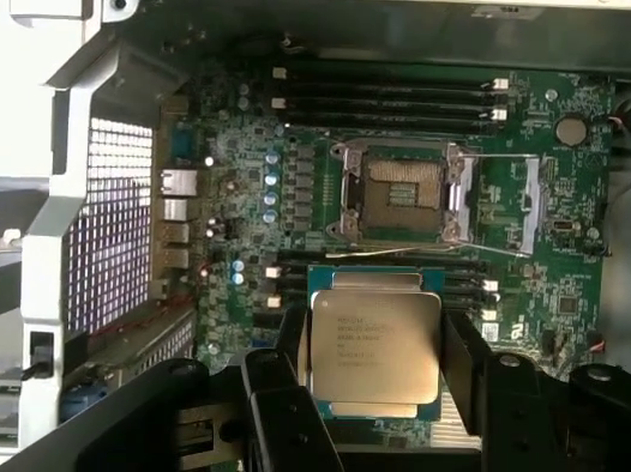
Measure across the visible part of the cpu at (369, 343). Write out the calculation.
True size ~ 4.3 cm
Opposite edges: (368, 417), (371, 267)
Size in pixels = sqrt((371 - 368)**2 + (417 - 267)**2) = 150 px
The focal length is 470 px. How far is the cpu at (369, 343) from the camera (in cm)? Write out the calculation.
Depth = focal length * true size / size in pixels = 470 * 4.3 / 150 = 13.5 cm
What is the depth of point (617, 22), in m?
0.224
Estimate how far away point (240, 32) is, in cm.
29.2
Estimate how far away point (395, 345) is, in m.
0.136
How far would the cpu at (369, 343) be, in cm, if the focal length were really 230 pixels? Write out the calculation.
Depth = focal length * true size / size in pixels = 230 * 4.3 / 150 = 6.6 cm
